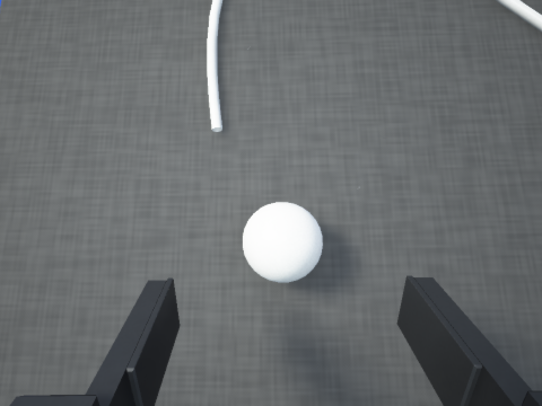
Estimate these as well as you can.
I need to know: is the ball near x=282, y=241 over 0.07m from the camera? yes
Pixel x=512, y=35 vs pixel x=162, y=257: is the first one nearer the camera? no
So how far away from us is pixel x=344, y=282 in this picture? Roughly is fine. Tell me briefly. I'd say 0.17m.
depth from camera for pixel x=518, y=236
Roughly is fine. Tell me briefly. The depth is 0.18m.
Distance, the ball near x=282, y=241 to pixel x=518, y=236? Roughly is fine. Tell me briefly. Roughly 0.14m in a straight line.
How far away does pixel x=230, y=10 sit from the point where this was shot? Roughly is fine. Tell me briefly. The camera is 0.20m from pixel x=230, y=10.
i need the depth for pixel x=369, y=229
Roughly is fine. Tell me briefly. It's about 0.18m away.
